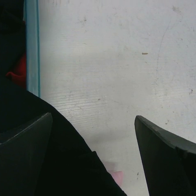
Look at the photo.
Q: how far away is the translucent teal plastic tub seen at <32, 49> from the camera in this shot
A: 17.6 cm.
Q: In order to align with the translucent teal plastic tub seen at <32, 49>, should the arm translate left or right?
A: Left.
